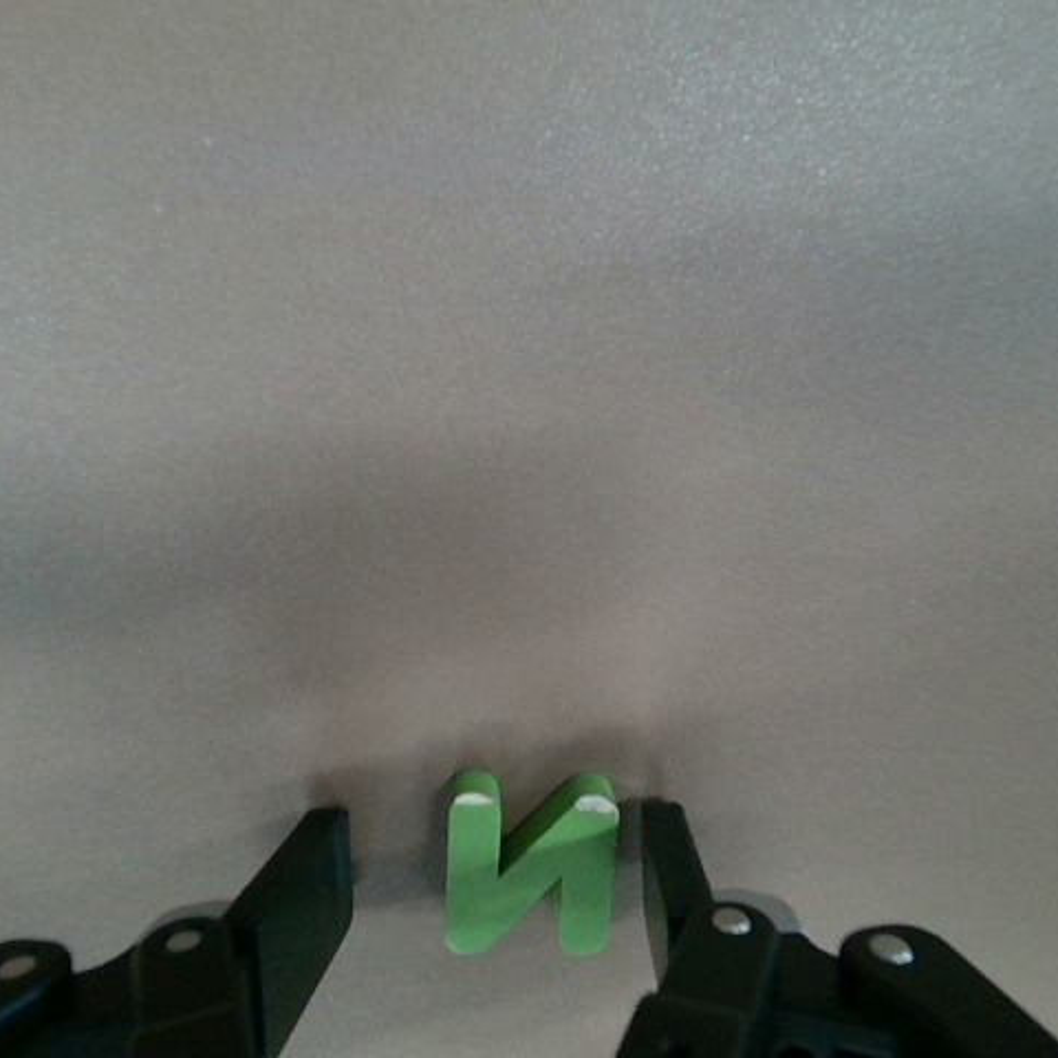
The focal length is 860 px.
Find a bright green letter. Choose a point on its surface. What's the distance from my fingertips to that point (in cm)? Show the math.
Where the fingertips would meet: pixel (493, 843), depth ~ 16.4 cm
Bright green letter: pixel (560, 849), depth ~ 15.0 cm
Ahead = object depth - fingertip depth = 15.0 - 16.4 = -1.4 cm
Right of the fingertips ~ 1.3 cm
Down from the fingertips ~ -0.4 cm
Distance = sqrt(ahead**2 + right**2 + down**2) = sqrt((-1.4)**2 + 1.3**2 + (-0.4)**2) = 2.0 cm
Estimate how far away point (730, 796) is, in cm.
15.9
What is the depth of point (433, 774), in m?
0.154
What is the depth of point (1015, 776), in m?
0.163
